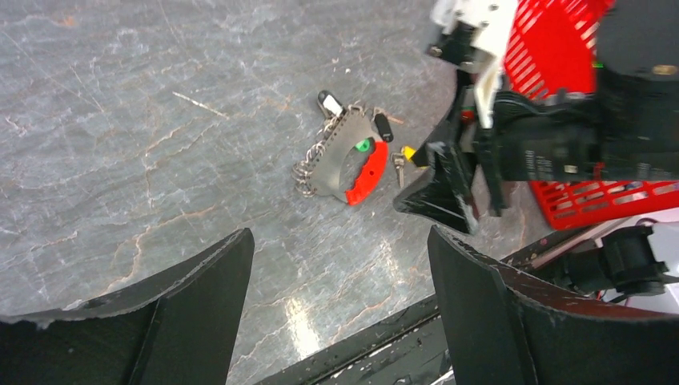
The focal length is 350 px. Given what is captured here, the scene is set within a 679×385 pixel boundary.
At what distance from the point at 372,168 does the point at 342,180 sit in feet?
0.162

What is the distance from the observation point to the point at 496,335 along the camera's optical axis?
84 millimetres

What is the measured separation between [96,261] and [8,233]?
7.2 centimetres

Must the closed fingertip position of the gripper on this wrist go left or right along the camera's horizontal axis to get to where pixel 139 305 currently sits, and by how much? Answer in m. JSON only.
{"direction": "left", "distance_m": 0.041}

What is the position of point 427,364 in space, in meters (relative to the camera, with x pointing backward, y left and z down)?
(-0.406, -0.098, 0.202)

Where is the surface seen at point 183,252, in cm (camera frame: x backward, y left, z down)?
(-34.8, 16.3, 6.0)

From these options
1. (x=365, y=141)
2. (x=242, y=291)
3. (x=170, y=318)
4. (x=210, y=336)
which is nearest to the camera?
(x=170, y=318)

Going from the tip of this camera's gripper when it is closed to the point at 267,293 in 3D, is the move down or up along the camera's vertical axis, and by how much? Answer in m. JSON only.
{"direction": "down", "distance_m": 0.088}

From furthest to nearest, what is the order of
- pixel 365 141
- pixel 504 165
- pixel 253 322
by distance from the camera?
pixel 365 141, pixel 253 322, pixel 504 165

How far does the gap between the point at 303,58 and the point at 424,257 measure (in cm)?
33.5

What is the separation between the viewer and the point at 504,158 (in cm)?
23.3

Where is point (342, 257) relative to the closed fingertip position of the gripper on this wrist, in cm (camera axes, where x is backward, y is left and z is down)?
(-26.7, 0.2, 5.9)

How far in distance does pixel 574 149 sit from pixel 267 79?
1.247 feet

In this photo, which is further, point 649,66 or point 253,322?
point 253,322

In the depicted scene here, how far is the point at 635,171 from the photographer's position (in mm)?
198

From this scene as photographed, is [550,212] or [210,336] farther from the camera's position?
[550,212]

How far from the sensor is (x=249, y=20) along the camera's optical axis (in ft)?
1.629

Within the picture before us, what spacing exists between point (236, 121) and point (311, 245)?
0.583ft

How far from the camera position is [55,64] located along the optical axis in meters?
0.365

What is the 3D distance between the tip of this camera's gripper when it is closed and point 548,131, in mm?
155

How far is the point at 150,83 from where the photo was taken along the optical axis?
1.314 feet

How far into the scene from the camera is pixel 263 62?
0.477 meters

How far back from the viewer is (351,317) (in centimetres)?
39.4

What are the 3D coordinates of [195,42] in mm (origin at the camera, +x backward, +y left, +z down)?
(-445, 193, -195)

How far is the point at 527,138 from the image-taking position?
0.221 m

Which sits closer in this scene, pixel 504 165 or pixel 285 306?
pixel 504 165
